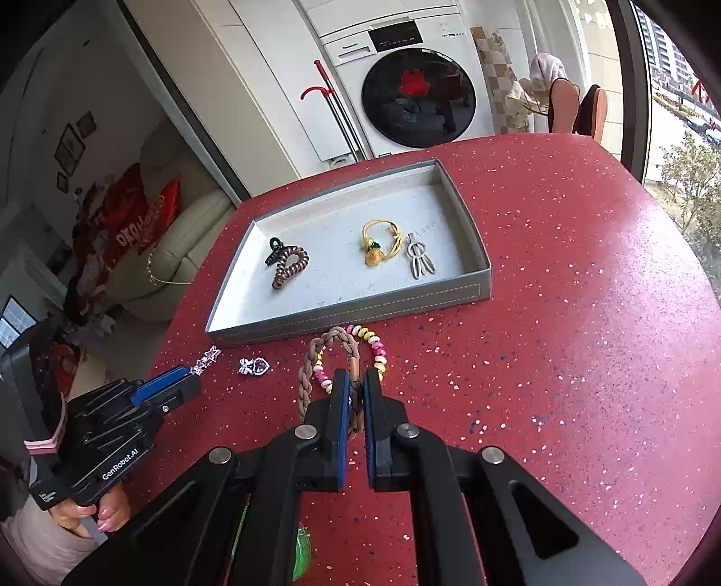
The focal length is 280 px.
<question>Is the gap between the camera and the red speckled table at pixel (x=563, y=338) smaller than 0.3 metres?</question>
<answer>yes</answer>
<question>How far off is the spot at pixel (x=559, y=312) from whoever took this picture? Round it.</question>
<answer>0.18 metres</answer>
<question>Distance of the spot at pixel (x=444, y=135) from the lens? Round it.</question>
<answer>1.02 metres</answer>
<question>Which is nearer in depth, the spot at pixel (x=175, y=184) or the spot at pixel (x=388, y=317)?</question>
<answer>the spot at pixel (x=388, y=317)</answer>
